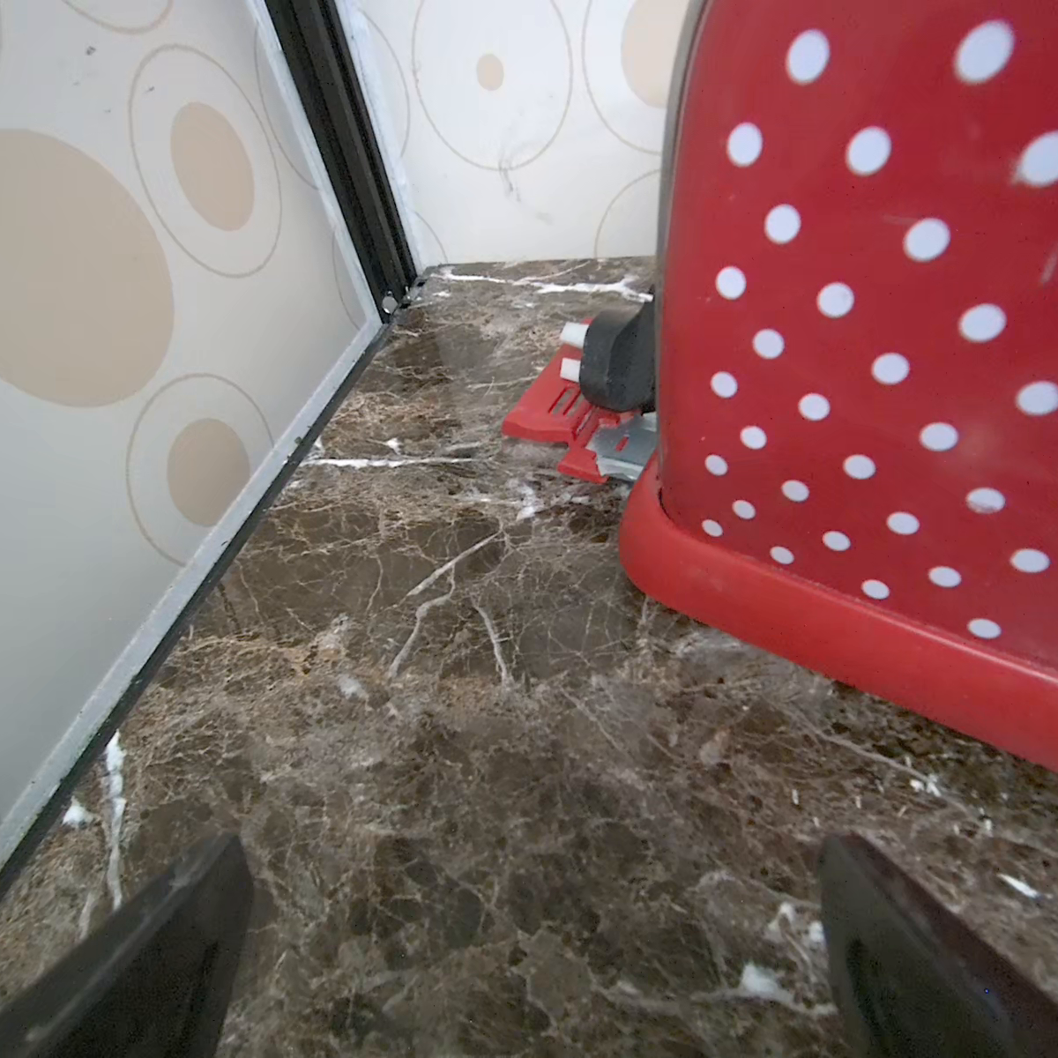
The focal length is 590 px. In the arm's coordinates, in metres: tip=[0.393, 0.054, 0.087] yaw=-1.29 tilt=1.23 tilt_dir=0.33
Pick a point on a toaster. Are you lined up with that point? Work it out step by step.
Toaster: pixel (972, 321)
Spot straight below the gripper: (578, 962)
Error right in the picture ~ 0.085 m
Error up in the picture ~ 0.066 m
Picture right, in the arm's axes = (cos(yaw), sin(yaw)) = (cos(-1.29), sin(-1.29)) = (0.277, -0.961)
Picture up, in the arm's axes = (-sin(yaw), cos(yaw)) = (0.961, 0.277)
Move = error right * picture right + error up * picture up = 0.085 * (0.277, -0.961) + 0.066 * (0.961, 0.277) = (0.087, -0.063) m
Goal = tip + move = (0.393, 0.054) + (0.087, -0.063) = (0.480, -0.009) m
Distance to move = sqrt(0.087**2 + (-0.063)**2) = 0.107 m
Lined up (within 0.02 m)? 0.107 >= 0.02, so no
